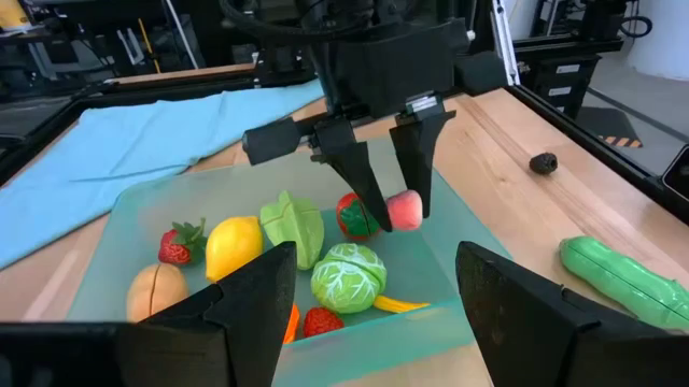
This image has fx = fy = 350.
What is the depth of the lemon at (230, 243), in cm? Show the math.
Physical size ≈ 4.9 cm
Opposite edges: (205, 259), (260, 227)
Size in pixels = √((260 - 205)² + (259 - 227)²) = 64 px
Depth = focal length × physical size / size in pixels = 350 × 4.9 / 64 = 26.8 cm
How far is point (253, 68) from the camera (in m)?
0.685
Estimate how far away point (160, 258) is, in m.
0.297
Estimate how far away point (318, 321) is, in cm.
22.7
